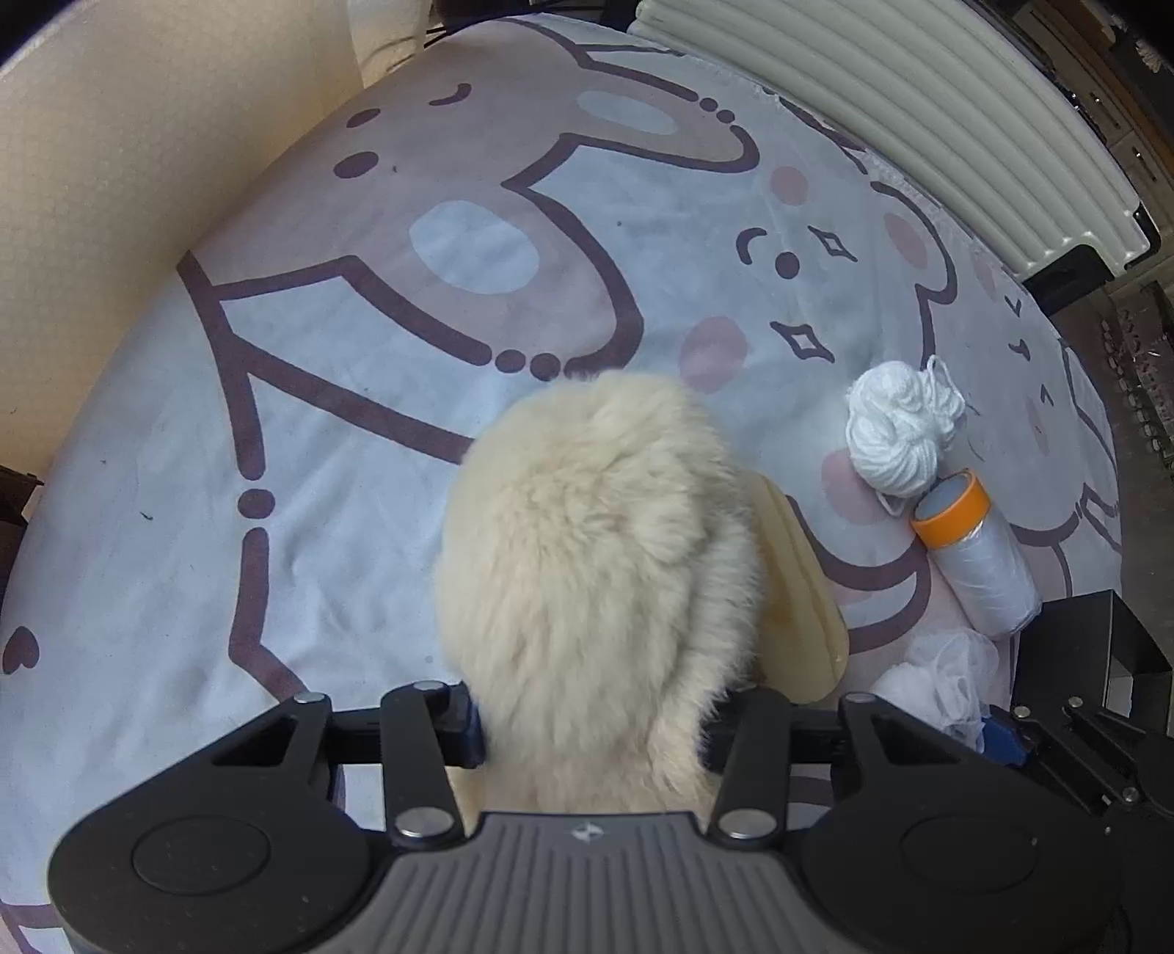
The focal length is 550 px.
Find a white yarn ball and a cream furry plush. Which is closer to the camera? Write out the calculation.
White yarn ball: at (907, 412), depth ≈ 21.2 cm
Cream furry plush: at (601, 577), depth ≈ 10.7 cm
Depths: 10.7 < 21.2
Closer: cream furry plush
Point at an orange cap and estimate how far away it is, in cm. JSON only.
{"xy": [943, 528], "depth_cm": 21.7}
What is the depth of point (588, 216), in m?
0.24
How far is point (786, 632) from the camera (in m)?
0.19
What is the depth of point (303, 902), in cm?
4.3
